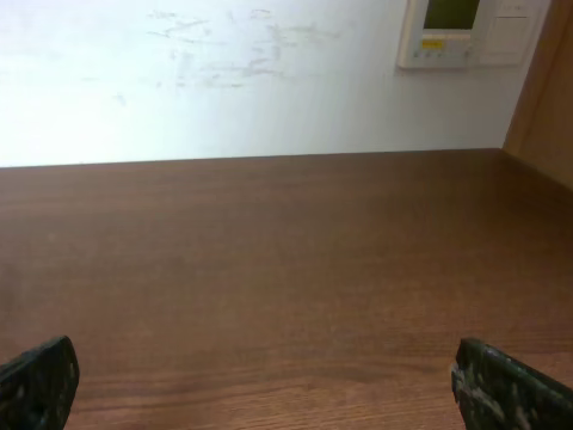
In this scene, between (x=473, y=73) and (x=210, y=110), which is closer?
(x=210, y=110)

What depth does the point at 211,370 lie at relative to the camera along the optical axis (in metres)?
0.289

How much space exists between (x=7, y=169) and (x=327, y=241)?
48.6cm

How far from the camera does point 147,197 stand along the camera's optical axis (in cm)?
50.6

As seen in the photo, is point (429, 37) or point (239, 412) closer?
point (239, 412)

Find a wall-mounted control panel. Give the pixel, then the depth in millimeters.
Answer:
(470, 31), 615 millimeters

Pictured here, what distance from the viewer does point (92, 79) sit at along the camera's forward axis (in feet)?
1.730

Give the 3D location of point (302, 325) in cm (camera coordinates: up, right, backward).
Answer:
(-9.5, 1.3, -33.5)

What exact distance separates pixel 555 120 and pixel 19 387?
30.73 inches

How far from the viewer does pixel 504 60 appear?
2.156 feet

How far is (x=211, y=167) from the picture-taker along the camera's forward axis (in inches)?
23.61

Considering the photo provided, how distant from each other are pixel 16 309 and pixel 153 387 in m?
0.156

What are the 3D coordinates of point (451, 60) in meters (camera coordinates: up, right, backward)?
(0.249, 0.265, -0.632)

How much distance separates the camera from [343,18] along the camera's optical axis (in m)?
0.565

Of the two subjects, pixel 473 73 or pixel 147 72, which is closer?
pixel 147 72

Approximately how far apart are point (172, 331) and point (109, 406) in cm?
7.4

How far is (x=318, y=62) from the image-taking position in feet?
1.933

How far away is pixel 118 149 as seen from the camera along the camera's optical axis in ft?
1.928
